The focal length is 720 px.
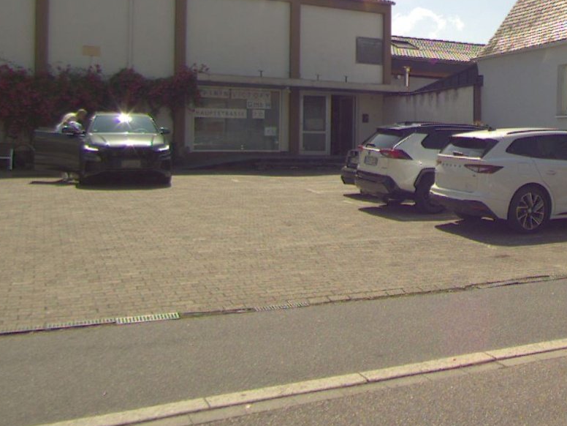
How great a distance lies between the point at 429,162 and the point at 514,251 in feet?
9.38

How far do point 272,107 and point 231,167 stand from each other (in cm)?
567

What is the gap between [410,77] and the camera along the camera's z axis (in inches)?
1227

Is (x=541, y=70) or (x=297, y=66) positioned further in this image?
(x=297, y=66)

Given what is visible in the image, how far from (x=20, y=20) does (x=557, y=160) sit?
17672 mm

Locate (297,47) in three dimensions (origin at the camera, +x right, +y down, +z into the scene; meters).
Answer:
(0.51, -5.72, 26.16)

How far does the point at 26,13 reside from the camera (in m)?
23.1

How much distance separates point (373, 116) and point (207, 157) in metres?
7.07

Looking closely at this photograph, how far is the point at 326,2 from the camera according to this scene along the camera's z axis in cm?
2644

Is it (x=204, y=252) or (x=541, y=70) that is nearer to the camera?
(x=204, y=252)

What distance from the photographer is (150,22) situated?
2431cm

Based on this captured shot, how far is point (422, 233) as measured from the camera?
10.5 metres

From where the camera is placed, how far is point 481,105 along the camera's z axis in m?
20.7

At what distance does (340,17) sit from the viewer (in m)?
26.6

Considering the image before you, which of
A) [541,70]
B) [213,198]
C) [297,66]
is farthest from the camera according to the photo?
[297,66]

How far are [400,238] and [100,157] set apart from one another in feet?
31.0

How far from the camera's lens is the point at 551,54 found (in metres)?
17.0

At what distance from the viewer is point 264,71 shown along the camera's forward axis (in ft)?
84.7

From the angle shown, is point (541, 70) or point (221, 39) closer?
point (541, 70)

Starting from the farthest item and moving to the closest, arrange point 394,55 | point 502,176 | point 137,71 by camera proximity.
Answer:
1. point 394,55
2. point 137,71
3. point 502,176

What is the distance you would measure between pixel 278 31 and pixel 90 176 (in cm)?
986

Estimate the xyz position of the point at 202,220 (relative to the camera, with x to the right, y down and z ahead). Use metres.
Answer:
(-1.18, 0.09, 11.76)

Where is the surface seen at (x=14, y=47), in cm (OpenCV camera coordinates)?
(-770, -475, 2312)
